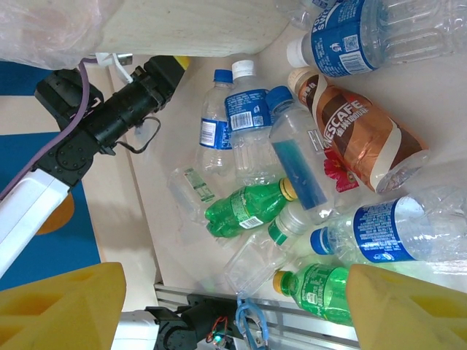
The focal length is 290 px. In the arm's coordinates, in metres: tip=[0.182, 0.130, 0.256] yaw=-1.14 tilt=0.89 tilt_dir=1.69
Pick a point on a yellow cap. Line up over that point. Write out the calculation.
Yellow cap: pixel (286, 186)
Spot straight below the gripper: (448, 174)
Offset right in the picture ≈ -0.159 m
Offset up in the picture ≈ -0.040 m
Picture right, in the arm's axes = (cos(yaw), sin(yaw)) = (cos(-1.14), sin(-1.14)) = (0.418, -0.909)
Picture up, in the arm's axes = (-sin(yaw), cos(yaw)) = (0.909, 0.418)
Move = offset right × picture right + offset up × picture up = -0.159 × (0.418, -0.909) + (-0.040) × (0.909, 0.418) = (-0.103, 0.128) m
Target = tip + move = (0.182, 0.130) + (-0.103, 0.128) = (0.079, 0.258) m
Length of the move = √((-0.103)² + 0.128²) = 0.164 m
Lined up before moving (within 0.02 m)? 0.164 ≥ 0.02, so no
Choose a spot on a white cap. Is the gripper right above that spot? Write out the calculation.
White cap: pixel (242, 68)
Spot straight below the gripper: (448, 174)
Offset right in the picture ≈ -0.224 m
Offset up in the picture ≈ 0.104 m
Picture right, in the arm's axes = (cos(yaw), sin(yaw)) = (cos(-1.14), sin(-1.14)) = (0.418, -0.909)
Picture up, in the arm's axes = (-sin(yaw), cos(yaw)) = (0.909, 0.418)
Move = offset right × picture right + offset up × picture up = -0.224 × (0.418, -0.909) + 0.104 × (0.909, 0.418) = (0.001, 0.247) m
Target = tip + move = (0.182, 0.130) + (0.001, 0.247) = (0.183, 0.377) m
Length of the move = √(0.001² + 0.247²) = 0.247 m
Lined up (within 0.02 m)? 0.247 ≥ 0.02, so no
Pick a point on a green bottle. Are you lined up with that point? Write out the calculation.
Green bottle: pixel (317, 287)
Spot straight below the gripper: (448, 174)
Offset right in the picture ≈ -0.088 m
Offset up in the picture ≈ -0.136 m
Picture right, in the arm's axes = (cos(yaw), sin(yaw)) = (cos(-1.14), sin(-1.14)) = (0.418, -0.909)
Picture up, in the arm's axes = (-sin(yaw), cos(yaw)) = (0.909, 0.418)
Move = offset right × picture right + offset up × picture up = -0.088 × (0.418, -0.909) + (-0.136) × (0.909, 0.418) = (-0.160, 0.023) m
Target = tip + move = (0.182, 0.130) + (-0.160, 0.023) = (0.022, 0.153) m
Length of the move = √((-0.160)² + 0.023²) = 0.162 m
Lined up (within 0.02 m)? 0.162 ≥ 0.02, so no
